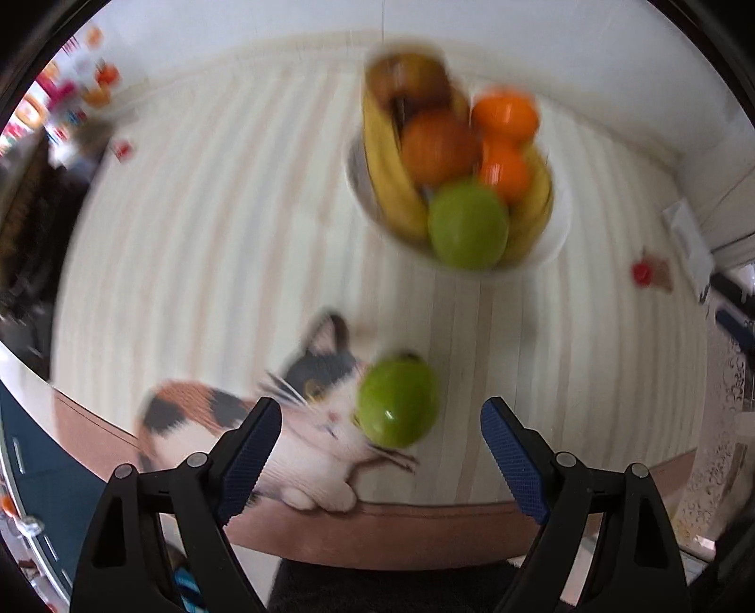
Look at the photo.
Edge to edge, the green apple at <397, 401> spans 5.2 cm.
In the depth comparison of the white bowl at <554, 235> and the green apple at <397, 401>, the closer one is the green apple.
